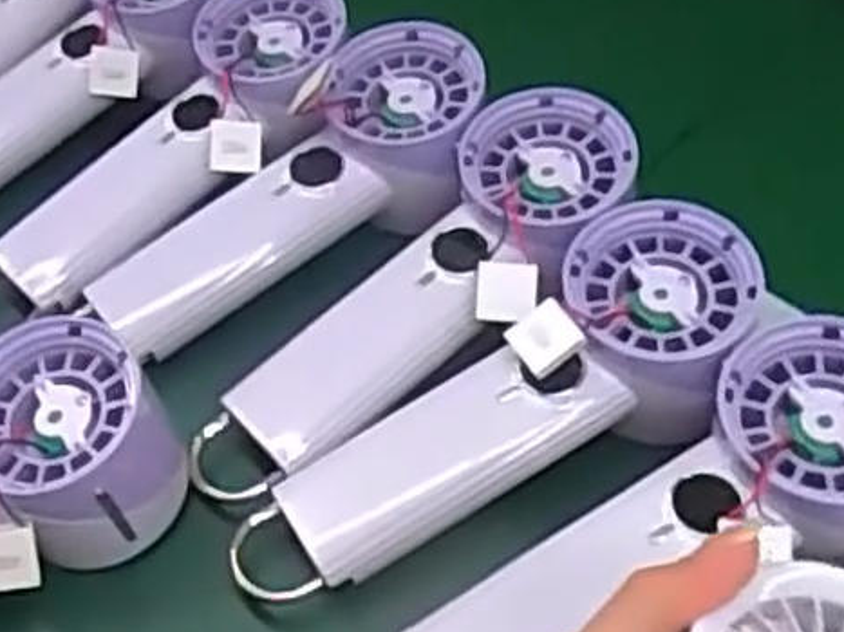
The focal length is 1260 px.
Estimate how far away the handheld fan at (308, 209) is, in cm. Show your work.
Edge pixels: (143, 362), (476, 49)
Actual size ≈ 17.8 cm
Apparent size = sqrt((476 - 143)^2 + (362 - 49)^2) = 457 px
Depth = focal length * actual size / apparent size = 1260 * 17.8 / 457 = 49.1 cm
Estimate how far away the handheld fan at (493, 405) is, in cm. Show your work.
Edge pixels: (257, 602), (726, 223)
Actual size ≈ 19.8 cm
Apparent size = sqrt((726 - 257)^2 + (602 - 223)^2) = 603 px
Depth = focal length * actual size / apparent size = 1260 * 19.8 / 603 = 41.4 cm
